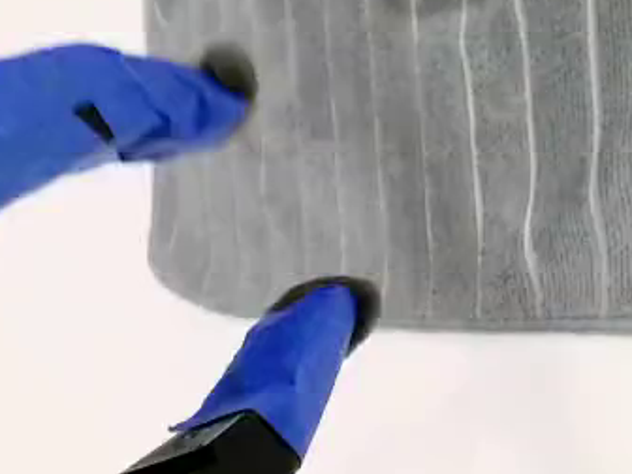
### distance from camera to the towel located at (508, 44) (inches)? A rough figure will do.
The camera is 10 in from the towel located at (508, 44).

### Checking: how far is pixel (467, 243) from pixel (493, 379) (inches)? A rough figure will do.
Roughly 2 in.

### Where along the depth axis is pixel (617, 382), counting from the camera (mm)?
Roughly 248 mm from the viewpoint.

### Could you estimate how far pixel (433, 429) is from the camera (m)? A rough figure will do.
It's 0.30 m away.

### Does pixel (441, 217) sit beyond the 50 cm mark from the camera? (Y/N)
N

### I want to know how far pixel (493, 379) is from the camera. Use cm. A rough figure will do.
Close to 28 cm.

